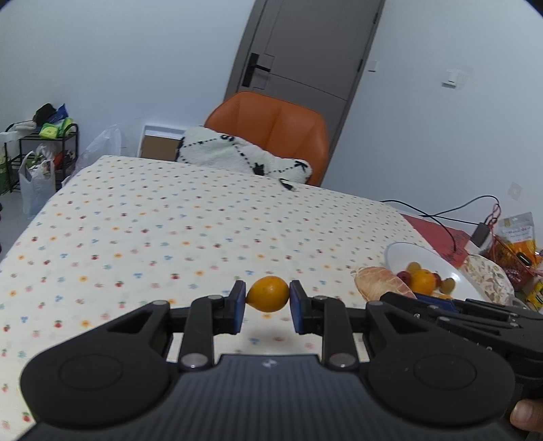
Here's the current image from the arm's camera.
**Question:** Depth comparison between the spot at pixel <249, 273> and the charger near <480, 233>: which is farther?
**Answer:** The charger near <480, 233>.

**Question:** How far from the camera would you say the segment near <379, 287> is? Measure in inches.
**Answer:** 7.0 in.

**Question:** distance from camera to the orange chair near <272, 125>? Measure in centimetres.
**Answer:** 91.7 cm.

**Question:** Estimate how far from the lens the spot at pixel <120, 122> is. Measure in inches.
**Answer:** 53.3 in.

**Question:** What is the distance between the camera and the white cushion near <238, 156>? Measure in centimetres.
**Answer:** 81.3 cm.

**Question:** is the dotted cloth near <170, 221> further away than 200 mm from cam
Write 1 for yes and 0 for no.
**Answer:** 1

